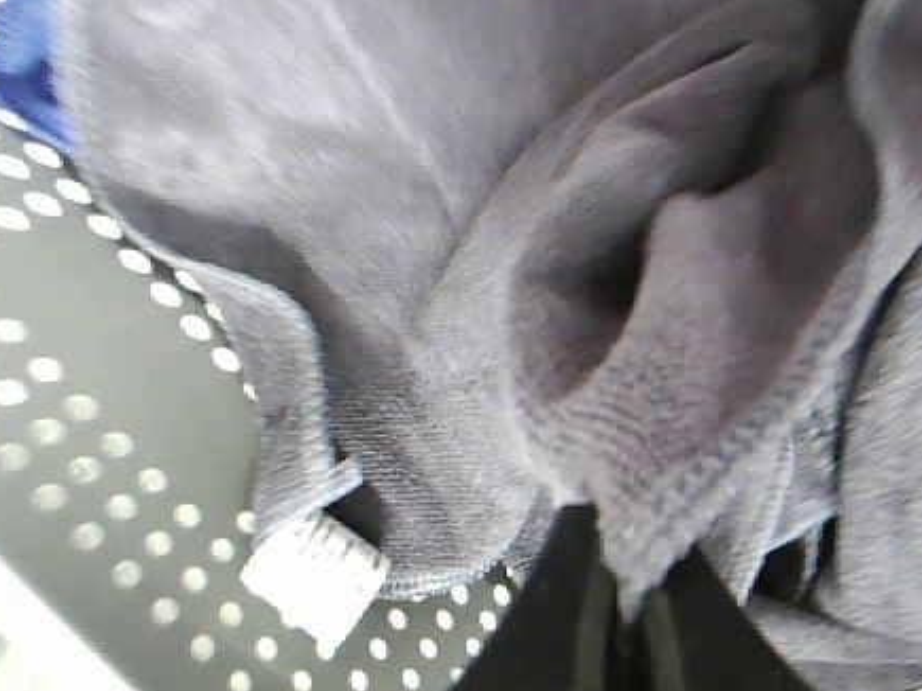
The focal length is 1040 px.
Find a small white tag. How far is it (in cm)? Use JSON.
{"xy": [312, 569], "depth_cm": 22.0}
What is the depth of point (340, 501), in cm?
23.8
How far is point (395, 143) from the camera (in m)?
0.25
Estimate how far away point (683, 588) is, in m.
0.10
